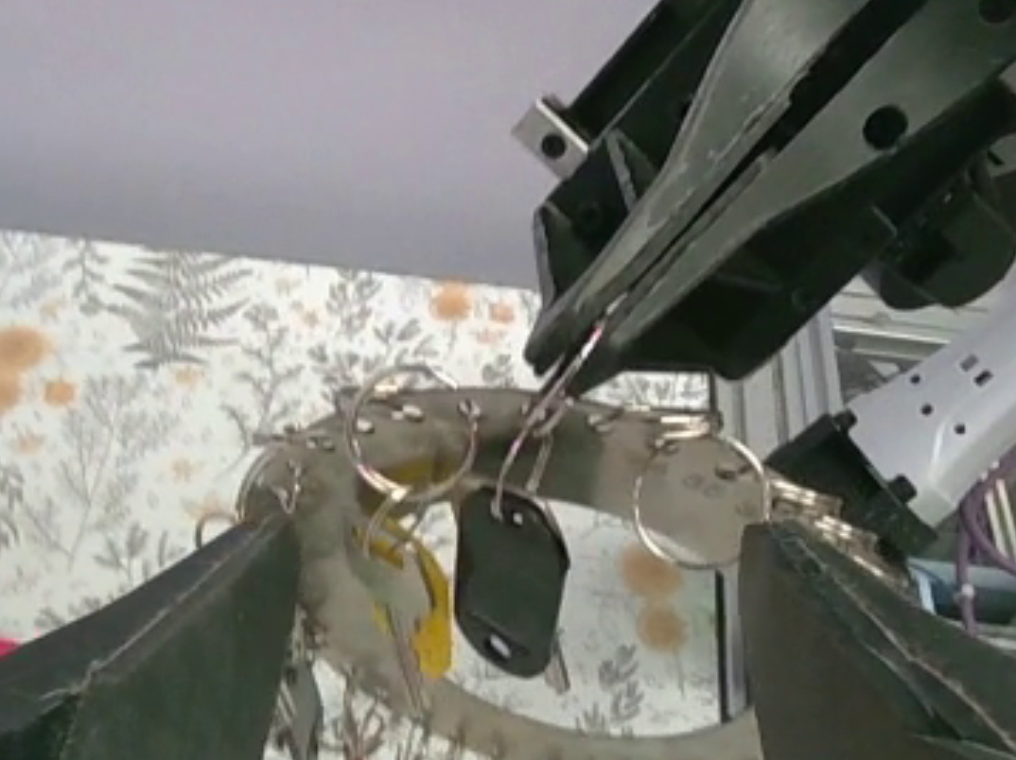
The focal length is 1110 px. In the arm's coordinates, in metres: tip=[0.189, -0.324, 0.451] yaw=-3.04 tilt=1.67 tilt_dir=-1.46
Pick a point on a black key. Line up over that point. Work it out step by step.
Black key: at (512, 557)
Going straight down, the gripper lands at: (491, 724)
Offset right in the image ≈ 0.002 m
Offset up in the image ≈ 0.019 m
Image right, in the arm's axes = (cos(yaw), sin(yaw)) = (cos(-3.04), sin(-3.04)) = (-0.995, -0.101)
Image up, in the arm's axes = (-sin(yaw), cos(yaw)) = (0.101, -0.995)
Move = offset right × image right + offset up × image up = 0.002 × (-0.995, -0.101) + 0.019 × (0.101, -0.995) = (0.000, -0.019) m
Target = tip + move = (0.189, -0.324) + (0.000, -0.019) = (0.189, -0.343) m
Length of the move = √(0.000² + (-0.019)²) = 0.019 m
Lined up before the move (within 0.02 m)? 0.019 < 0.02, so yes
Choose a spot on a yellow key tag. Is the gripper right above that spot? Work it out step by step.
Yellow key tag: at (393, 545)
Going straight down, the gripper lands at: (491, 724)
Offset right in the image ≈ -0.017 m
Offset up in the image ≈ 0.018 m
Image right, in the arm's axes = (cos(yaw), sin(yaw)) = (cos(-3.04), sin(-3.04)) = (-0.995, -0.101)
Image up, in the arm's axes = (-sin(yaw), cos(yaw)) = (0.101, -0.995)
Move = offset right × image right + offset up × image up = -0.017 × (-0.995, -0.101) + 0.018 × (0.101, -0.995) = (0.019, -0.016) m
Target = tip + move = (0.189, -0.324) + (0.019, -0.016) = (0.208, -0.340) m
Length of the move = √(0.019² + (-0.016)²) = 0.025 m
Lined up (within 0.02 m)? 0.025 ≥ 0.02, so no
